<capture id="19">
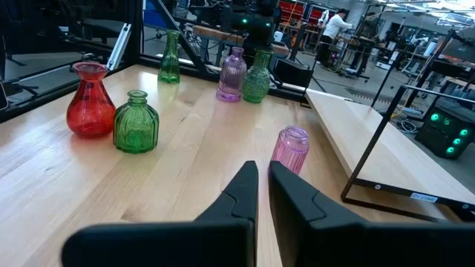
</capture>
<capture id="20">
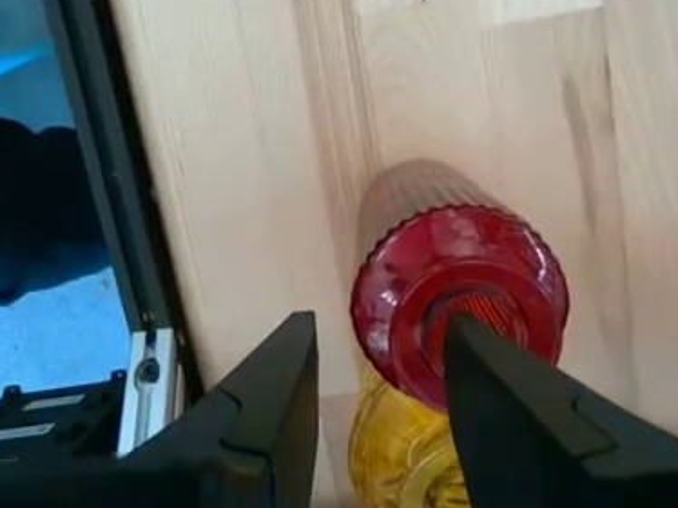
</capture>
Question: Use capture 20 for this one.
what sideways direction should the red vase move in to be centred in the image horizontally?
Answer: Left

